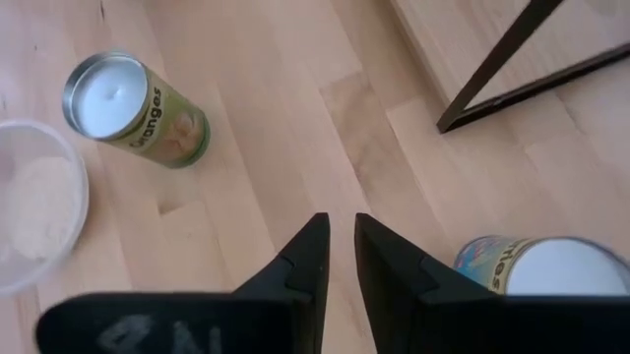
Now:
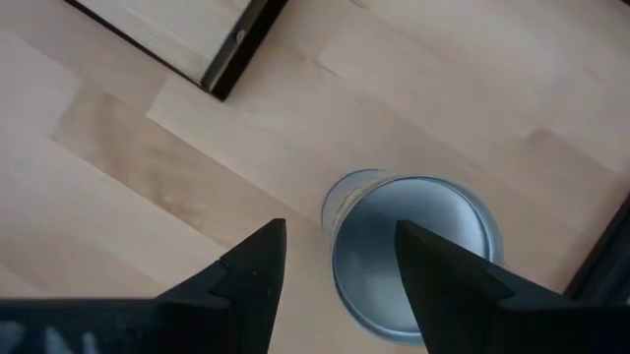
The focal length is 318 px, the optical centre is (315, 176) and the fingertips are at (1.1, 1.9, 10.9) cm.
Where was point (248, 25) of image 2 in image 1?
[502, 98]
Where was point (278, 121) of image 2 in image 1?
[469, 168]
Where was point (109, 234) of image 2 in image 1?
[311, 166]
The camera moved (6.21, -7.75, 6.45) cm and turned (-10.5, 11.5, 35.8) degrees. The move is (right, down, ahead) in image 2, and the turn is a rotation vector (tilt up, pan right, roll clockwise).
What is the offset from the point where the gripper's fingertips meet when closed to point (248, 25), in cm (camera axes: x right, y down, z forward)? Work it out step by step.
In image 1: (502, 98)
Lens distortion: small
Without the rotation = (502, 98) rotated by (10.5, -11.5, -35.8) degrees = (344, -35)
Disparity in x = 344 - 248 = 96 px
Pixels from centre = 344 - 315 = 29 px
Depth = (focal length * move right - pixels from centre * move ahead) / disparity = (318 * 6.21 - 29 * 6.45) / 96 = (1974.78 - 187.05) / 96 = 1787.73 / 96 = 18.6 cm
Right of the camera = (x - centre x) * depth / focal length = (248 - 315) * 18.6 / 318 = -3.9 cm
Down from the camera = (y - centre y) * depth / focal length = (25 - 176) * 18.6 / 318 = -8.8 cm
From the fingertips = (right, down, depth) - fingertips = (-3.9, -8.8, 18.6) - (1.1, 1.9, 10.9) = (-5.0, -10.7, 7.7) cm
Between the fingers? no
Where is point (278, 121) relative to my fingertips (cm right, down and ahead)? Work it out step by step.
In image 1: (469, 168)
Lens distortion: small
Without the rotation = (469, 168) rotated by (10.5, -11.5, -35.8) degrees = (355, 46)
Disparity in x = 355 - 278 = 77 px
Pixels from centre = 355 - 315 = 40 px
Depth = (focal length * move right - pixels from centre * move ahead) / disparity = (318 * 6.21 - 40 * 6.45) / 77 = (1974.78 - 258) / 77 = 1716.78 / 77 = 22.3 cm
Right of the camera = (x - centre x) * depth / focal length = (278 - 315) * 22.3 / 318 = -2.6 cm
Down from the camera = (y - centre y) * depth / focal length = (121 - 176) * 22.3 / 318 = -3.9 cm
From the fingertips = (right, down, depth) - fingertips = (-2.6, -3.9, 22.3) - (1.1, 1.9, 10.9) = (-3.7, -5.8, 11.4) cm
Between the fingers? no
